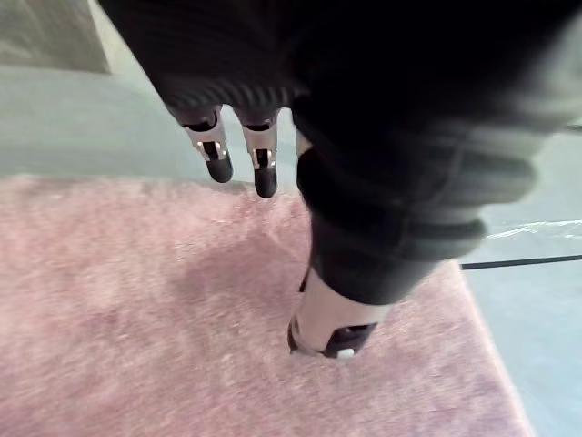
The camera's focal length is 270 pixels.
the spot at x=336, y=231 depth: 6.6 centimetres
depth reading for the spot at x=265, y=97: 9.5 centimetres
Euclidean distance the spot at x=90, y=411 to the spot at x=46, y=400: 2.0 centimetres
distance from camera to the spot at x=64, y=336: 13.8 centimetres
